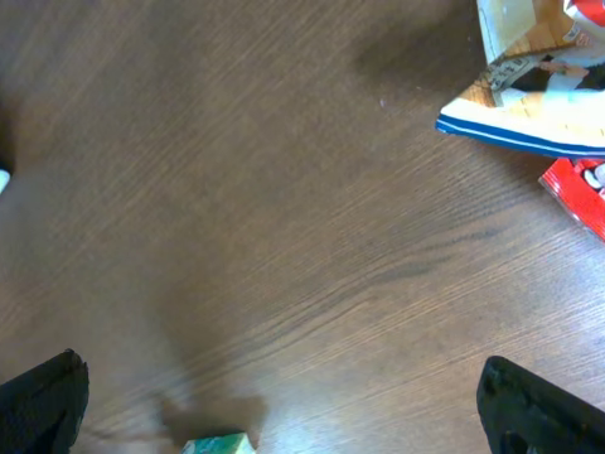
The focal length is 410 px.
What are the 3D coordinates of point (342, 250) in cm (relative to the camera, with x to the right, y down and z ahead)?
(2.9, 1.8, 31.0)

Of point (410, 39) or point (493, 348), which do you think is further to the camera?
point (493, 348)

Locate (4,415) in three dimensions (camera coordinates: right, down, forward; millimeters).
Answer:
(-50, 32, 65)

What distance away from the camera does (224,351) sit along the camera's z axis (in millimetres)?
370

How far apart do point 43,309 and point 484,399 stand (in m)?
0.455

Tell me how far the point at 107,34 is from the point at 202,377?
30.9cm

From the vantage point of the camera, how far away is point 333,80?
0.275m

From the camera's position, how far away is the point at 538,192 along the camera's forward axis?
0.264 meters

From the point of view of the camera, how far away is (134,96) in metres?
0.316

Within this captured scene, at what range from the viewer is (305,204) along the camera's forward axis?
12.08 inches

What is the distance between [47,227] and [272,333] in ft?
0.793

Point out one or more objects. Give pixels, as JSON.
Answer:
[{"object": "white-and-blue packet", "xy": [564, 107]}]

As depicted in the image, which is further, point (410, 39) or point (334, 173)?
point (334, 173)

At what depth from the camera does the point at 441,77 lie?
259 millimetres

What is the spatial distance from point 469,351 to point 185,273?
23.6cm

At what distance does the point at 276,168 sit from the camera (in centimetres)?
30.4

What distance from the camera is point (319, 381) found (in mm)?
352

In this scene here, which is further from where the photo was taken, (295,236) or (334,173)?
(295,236)
